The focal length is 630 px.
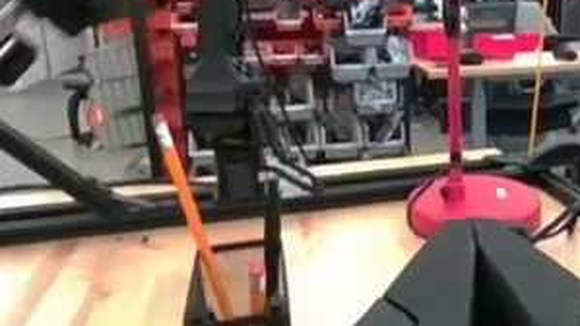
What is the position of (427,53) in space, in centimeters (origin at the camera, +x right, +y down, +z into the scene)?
(52.8, -41.9, 233.0)

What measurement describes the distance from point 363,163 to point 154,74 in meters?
1.827

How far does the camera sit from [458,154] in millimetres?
634

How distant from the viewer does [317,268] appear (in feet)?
1.952

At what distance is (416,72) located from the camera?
2.270 m

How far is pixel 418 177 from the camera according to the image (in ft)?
2.557

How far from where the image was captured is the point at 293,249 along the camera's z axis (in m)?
0.645

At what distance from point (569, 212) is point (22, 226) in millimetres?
580

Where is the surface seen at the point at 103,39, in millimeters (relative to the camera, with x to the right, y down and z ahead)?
(-749, -512, 2736)

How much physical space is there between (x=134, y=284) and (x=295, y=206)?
0.681 ft

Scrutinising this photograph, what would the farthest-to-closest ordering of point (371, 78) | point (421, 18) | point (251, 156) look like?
point (421, 18) → point (371, 78) → point (251, 156)

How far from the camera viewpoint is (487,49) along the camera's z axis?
2415 mm

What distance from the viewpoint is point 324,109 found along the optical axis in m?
2.394

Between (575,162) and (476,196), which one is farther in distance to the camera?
(575,162)

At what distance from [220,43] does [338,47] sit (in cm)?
161.4

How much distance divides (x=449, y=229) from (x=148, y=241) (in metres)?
0.632

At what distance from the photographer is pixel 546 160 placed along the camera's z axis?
0.749 meters

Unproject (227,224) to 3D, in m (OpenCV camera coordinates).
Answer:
(-0.065, 0.068, 0.728)

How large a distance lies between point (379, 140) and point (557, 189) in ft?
5.518

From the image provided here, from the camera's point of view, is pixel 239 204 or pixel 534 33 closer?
pixel 239 204

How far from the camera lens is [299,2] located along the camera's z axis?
2.246 m

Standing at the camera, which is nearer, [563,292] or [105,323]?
[563,292]

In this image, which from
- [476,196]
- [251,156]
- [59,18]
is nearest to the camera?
[59,18]
